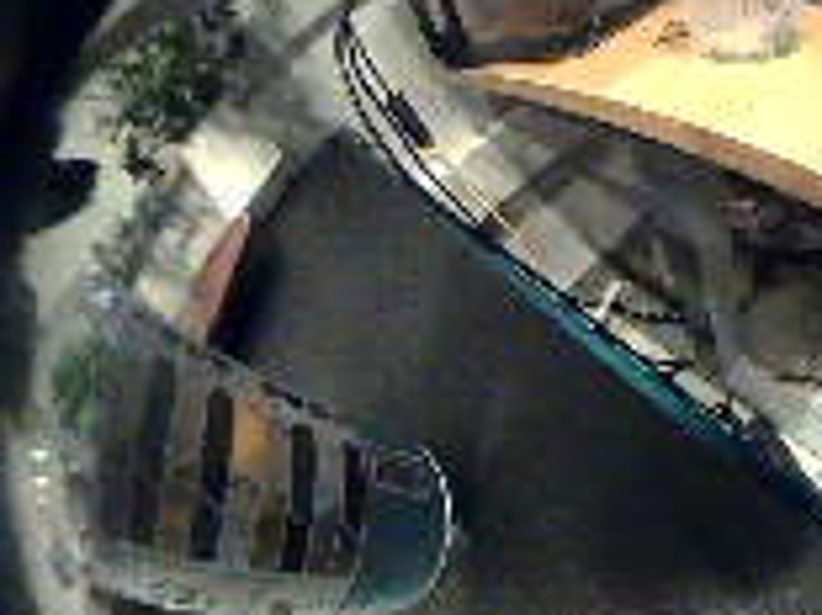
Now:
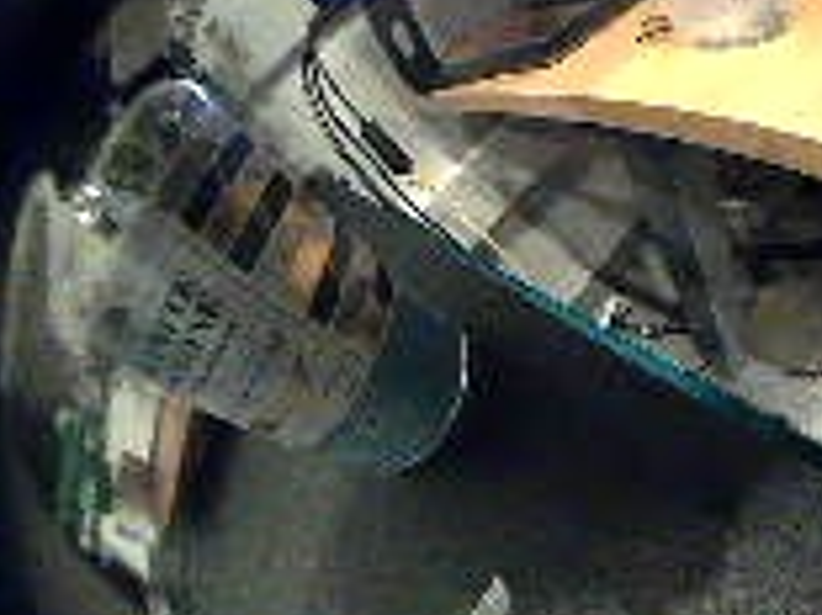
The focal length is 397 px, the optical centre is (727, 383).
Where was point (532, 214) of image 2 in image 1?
[547, 192]
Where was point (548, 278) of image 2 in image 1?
[553, 259]
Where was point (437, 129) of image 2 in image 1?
[464, 99]
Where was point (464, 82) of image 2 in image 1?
[489, 62]
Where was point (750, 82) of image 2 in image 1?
[750, 97]
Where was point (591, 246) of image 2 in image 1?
[601, 229]
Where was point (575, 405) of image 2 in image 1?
[541, 386]
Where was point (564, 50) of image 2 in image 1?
[586, 44]
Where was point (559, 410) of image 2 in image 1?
[527, 389]
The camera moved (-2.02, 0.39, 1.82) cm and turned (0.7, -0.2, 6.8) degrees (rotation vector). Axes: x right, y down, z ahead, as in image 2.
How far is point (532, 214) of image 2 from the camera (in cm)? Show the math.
In image 1: (547, 192)
Lens distortion: too large to triangulate
Depth: about 74.2 cm
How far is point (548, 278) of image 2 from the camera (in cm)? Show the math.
In image 1: (553, 259)
Lens distortion: too large to triangulate
Depth: about 87.0 cm
